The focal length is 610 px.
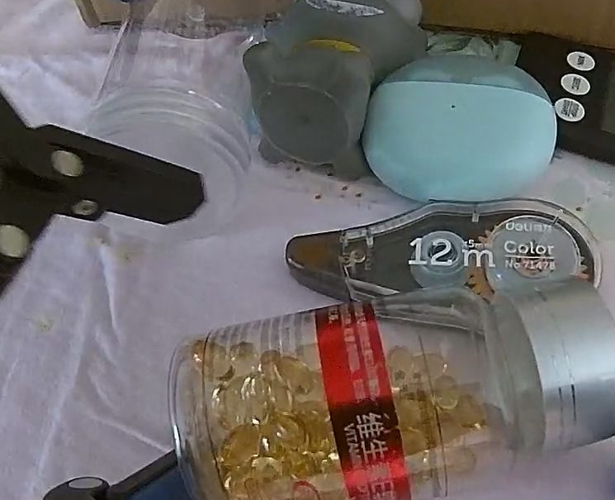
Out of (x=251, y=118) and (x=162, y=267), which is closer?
(x=162, y=267)

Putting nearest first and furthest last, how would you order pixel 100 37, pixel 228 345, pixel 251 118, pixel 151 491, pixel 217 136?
pixel 151 491, pixel 228 345, pixel 217 136, pixel 251 118, pixel 100 37

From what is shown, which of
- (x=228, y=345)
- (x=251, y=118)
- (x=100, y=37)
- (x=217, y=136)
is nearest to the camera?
(x=228, y=345)

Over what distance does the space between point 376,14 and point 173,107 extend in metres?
0.070

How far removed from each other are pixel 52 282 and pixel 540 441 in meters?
0.155

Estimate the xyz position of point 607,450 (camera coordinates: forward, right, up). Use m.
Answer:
(0.136, 0.075, -0.050)

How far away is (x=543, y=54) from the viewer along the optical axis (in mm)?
206

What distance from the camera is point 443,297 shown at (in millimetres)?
128

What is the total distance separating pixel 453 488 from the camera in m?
0.119

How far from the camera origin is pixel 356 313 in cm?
12.3

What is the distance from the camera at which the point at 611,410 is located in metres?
0.112

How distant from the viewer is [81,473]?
15.5 cm

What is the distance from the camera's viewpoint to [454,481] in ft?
0.381

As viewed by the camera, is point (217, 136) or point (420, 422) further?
point (217, 136)

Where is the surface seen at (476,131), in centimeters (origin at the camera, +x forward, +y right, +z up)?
(16.9, 4.7, 3.4)

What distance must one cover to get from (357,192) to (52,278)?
10.3 centimetres

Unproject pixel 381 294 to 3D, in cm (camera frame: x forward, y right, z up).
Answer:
(16.4, 2.0, -1.2)

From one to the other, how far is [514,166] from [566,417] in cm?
7.9

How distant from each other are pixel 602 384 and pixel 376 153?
0.317ft

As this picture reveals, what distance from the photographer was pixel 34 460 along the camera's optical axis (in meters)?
0.158

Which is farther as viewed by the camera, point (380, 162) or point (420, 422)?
point (380, 162)

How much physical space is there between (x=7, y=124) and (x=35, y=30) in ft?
0.637

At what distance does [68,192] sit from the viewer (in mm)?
128
